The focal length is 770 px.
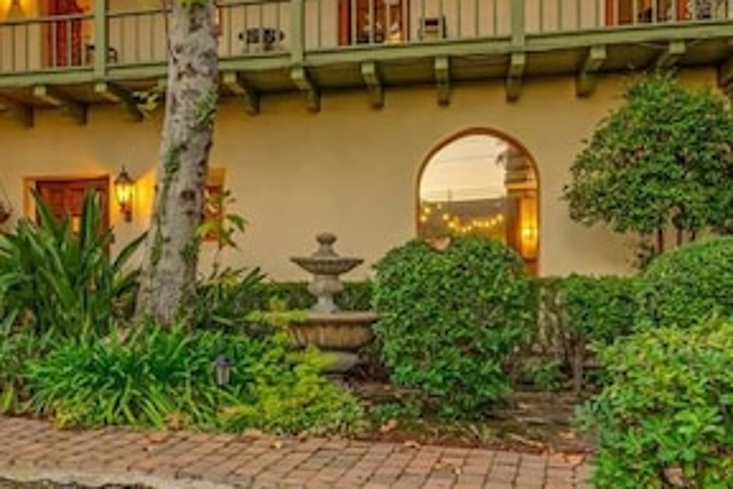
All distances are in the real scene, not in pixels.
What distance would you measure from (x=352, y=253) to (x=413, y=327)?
425 cm

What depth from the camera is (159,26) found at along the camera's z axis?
9.72 metres

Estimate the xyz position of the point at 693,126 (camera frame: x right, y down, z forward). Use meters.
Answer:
(3.23, -1.22, 7.91)

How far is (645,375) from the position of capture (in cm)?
258

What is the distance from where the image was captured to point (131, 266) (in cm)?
938

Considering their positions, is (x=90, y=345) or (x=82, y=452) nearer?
(x=82, y=452)

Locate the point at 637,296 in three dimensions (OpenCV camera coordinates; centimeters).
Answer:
(215, 38, 653)

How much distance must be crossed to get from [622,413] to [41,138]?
9.38 meters

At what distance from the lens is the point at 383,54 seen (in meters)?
8.48

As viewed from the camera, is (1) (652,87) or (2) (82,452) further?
(1) (652,87)

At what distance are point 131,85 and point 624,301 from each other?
241 inches

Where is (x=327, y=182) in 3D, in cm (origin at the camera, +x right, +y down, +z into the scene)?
(-52, -81, 971)

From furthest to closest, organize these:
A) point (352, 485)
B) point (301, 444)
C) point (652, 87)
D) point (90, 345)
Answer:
1. point (652, 87)
2. point (90, 345)
3. point (301, 444)
4. point (352, 485)

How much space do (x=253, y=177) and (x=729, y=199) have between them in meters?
5.37

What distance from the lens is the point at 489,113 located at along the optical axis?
9.37m

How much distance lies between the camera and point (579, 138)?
9.21m

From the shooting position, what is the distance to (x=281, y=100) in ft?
31.8

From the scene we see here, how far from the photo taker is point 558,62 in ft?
29.1

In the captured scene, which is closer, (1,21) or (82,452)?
(82,452)

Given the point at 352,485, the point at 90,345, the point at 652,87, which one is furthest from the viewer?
the point at 652,87

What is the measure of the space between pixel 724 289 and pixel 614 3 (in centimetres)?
462

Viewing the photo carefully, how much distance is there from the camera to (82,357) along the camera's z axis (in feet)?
17.7

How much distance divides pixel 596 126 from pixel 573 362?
3.07 metres
